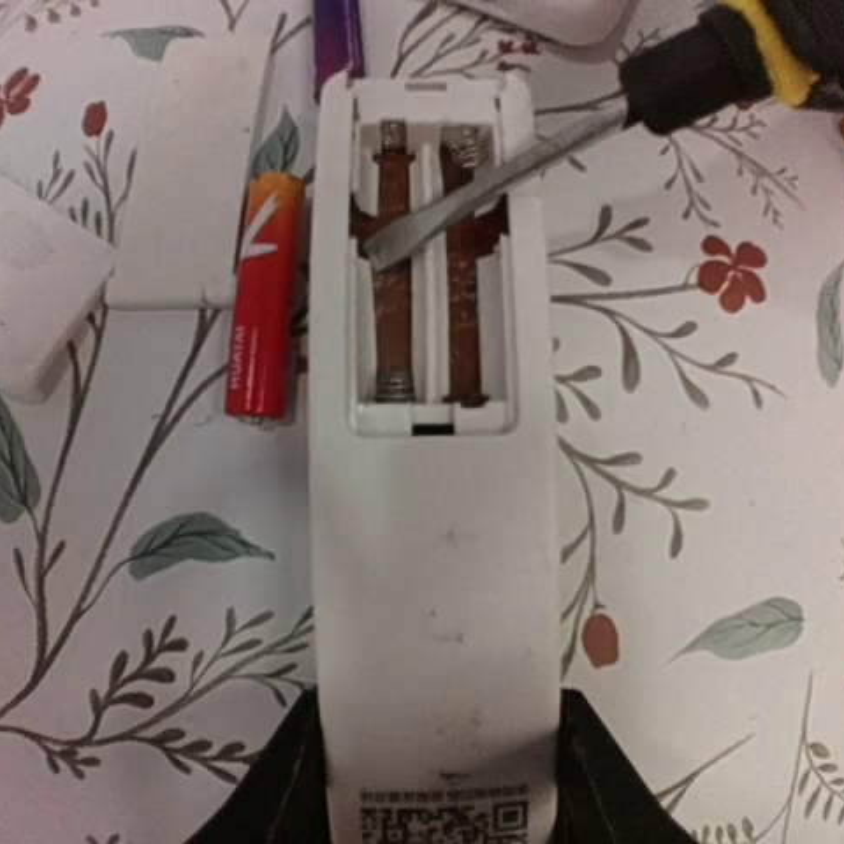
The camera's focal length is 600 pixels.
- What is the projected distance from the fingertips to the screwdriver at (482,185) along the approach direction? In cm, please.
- 3.0 cm.
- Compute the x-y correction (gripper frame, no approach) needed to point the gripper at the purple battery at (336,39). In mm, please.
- Left 22 mm and up 111 mm.
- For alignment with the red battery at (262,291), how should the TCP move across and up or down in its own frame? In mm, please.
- Left 30 mm and up 65 mm.
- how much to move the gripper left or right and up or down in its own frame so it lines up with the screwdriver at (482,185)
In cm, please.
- Right 0.6 cm and up 8.1 cm.
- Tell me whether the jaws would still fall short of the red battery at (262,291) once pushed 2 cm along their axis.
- Yes.
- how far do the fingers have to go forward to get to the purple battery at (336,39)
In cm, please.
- 6.6 cm.
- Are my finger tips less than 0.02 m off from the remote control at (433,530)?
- No.
